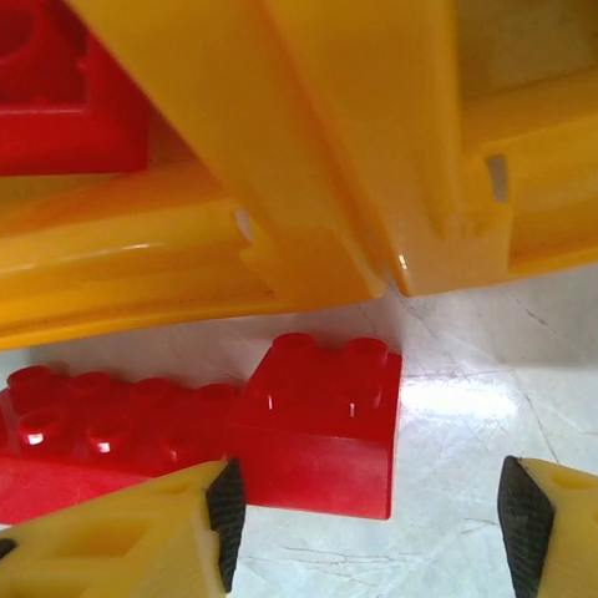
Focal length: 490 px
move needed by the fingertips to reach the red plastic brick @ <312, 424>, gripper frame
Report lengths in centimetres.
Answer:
left by 1.1 cm, then up by 1.0 cm, then forward by 0.6 cm
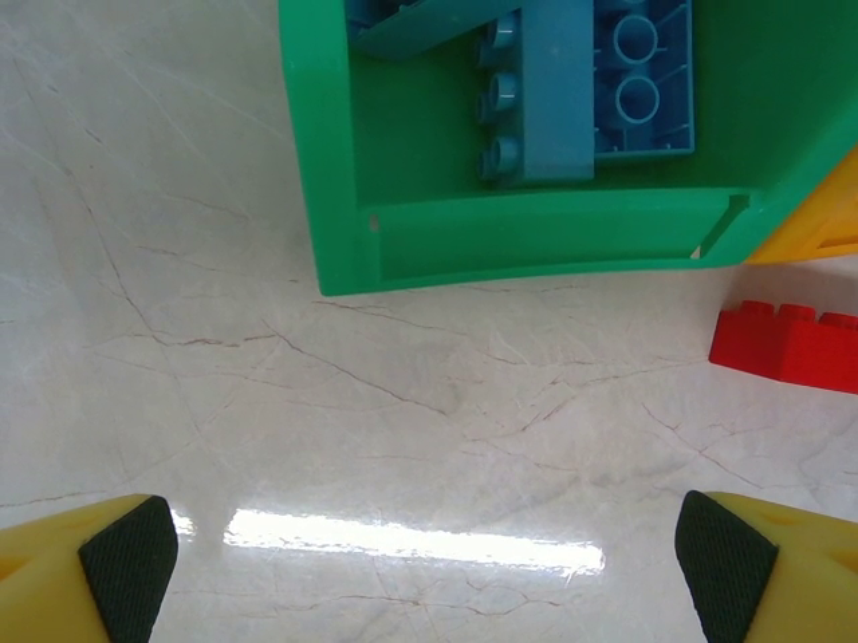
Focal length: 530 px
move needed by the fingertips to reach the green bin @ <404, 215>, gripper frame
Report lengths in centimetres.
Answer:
left by 0.5 cm, then up by 4.2 cm, then forward by 4.9 cm
